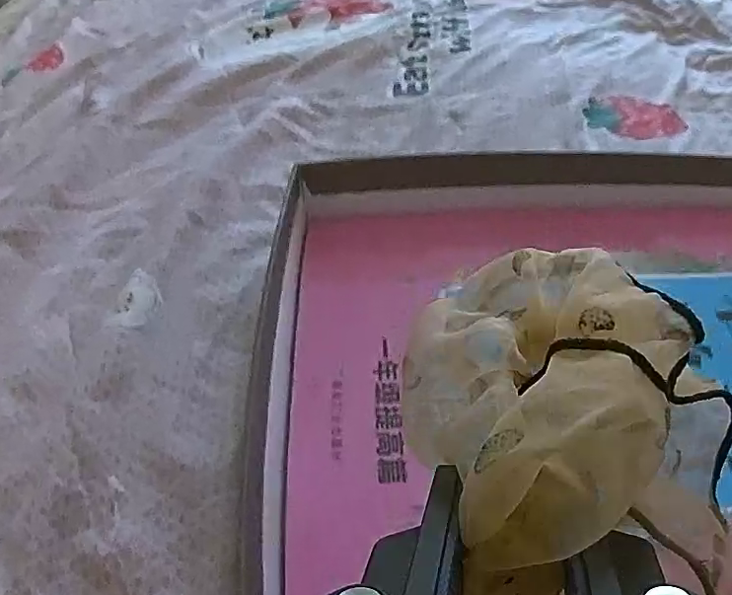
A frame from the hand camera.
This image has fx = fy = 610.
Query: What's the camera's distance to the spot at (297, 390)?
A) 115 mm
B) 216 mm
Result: B)
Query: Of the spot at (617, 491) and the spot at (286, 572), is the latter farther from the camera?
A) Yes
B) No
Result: A)
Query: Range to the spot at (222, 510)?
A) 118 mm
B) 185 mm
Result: B)
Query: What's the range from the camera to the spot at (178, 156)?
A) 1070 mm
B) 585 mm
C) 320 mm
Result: C)
